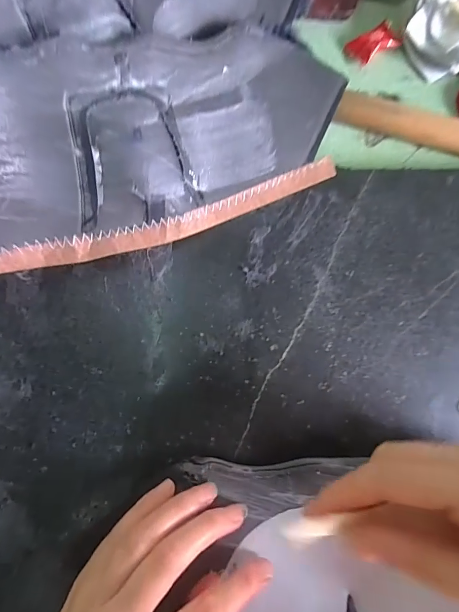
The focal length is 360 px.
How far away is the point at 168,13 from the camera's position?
0.730ft

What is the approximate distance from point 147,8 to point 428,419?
32.8 cm

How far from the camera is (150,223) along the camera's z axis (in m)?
0.24

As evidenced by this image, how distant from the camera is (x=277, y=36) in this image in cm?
24.0

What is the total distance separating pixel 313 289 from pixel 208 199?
10.1 cm

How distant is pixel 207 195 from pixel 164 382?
13.4cm

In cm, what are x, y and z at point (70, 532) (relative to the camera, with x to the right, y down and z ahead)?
(-10.1, 14.4, 23.1)

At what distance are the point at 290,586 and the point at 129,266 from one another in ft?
0.78

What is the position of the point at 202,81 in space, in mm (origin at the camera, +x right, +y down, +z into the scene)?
(-17, -142, 230)

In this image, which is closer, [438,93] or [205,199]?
[205,199]

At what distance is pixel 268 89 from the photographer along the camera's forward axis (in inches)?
9.78

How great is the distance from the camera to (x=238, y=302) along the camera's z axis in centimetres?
26.3

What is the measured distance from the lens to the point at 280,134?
26.3 cm

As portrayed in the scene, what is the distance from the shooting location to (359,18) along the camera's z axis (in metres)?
0.33

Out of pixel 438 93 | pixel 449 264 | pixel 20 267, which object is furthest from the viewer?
pixel 438 93

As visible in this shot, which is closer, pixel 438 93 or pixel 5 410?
pixel 5 410

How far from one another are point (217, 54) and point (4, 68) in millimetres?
122

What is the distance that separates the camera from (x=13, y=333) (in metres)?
0.24

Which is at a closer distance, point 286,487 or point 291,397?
point 286,487

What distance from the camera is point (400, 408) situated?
0.27m

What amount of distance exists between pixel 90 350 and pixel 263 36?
0.24 metres

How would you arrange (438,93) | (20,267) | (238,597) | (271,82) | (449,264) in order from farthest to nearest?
(438,93) → (449,264) → (271,82) → (20,267) → (238,597)

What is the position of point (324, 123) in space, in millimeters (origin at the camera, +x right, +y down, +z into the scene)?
(69, -134, 267)
